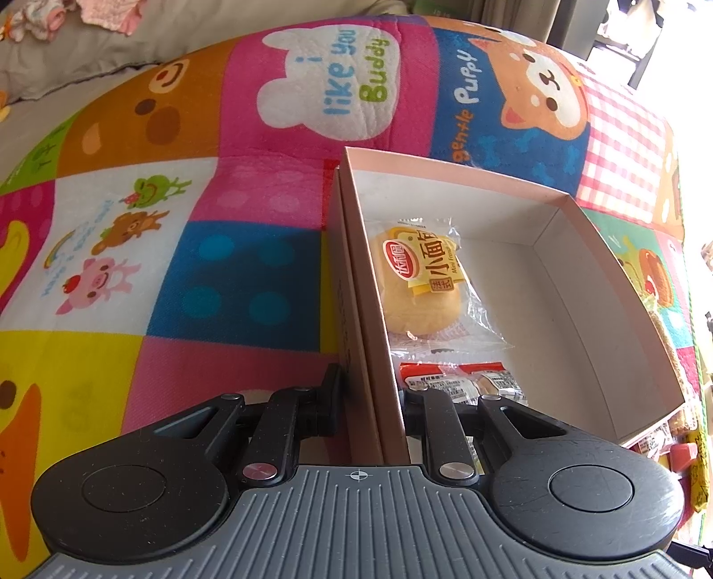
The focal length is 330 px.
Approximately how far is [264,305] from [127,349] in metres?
0.086

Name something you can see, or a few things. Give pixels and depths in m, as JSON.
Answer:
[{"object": "box", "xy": [550, 319], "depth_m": 0.229}]

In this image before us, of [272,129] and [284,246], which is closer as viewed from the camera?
[284,246]

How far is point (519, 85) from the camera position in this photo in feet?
0.888

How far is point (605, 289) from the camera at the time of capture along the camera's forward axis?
0.656 feet

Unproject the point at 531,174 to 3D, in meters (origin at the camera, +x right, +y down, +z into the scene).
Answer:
(0.188, -0.133, 0.313)

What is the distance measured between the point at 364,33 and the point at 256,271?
0.259 meters

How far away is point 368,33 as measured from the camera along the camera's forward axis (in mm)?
254

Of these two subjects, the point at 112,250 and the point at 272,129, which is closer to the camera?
the point at 112,250

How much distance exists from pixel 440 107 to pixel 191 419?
31.3cm

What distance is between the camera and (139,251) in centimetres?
19.8

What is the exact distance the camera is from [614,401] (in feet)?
0.589

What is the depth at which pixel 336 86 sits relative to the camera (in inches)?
10.13

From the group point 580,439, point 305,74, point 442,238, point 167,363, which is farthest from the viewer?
point 305,74

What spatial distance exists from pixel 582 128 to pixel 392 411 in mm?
393

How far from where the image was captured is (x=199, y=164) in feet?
0.871

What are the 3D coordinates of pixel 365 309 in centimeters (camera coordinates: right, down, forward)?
(0.2, 0.5, 12.2)

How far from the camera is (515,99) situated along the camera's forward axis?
27.4 cm
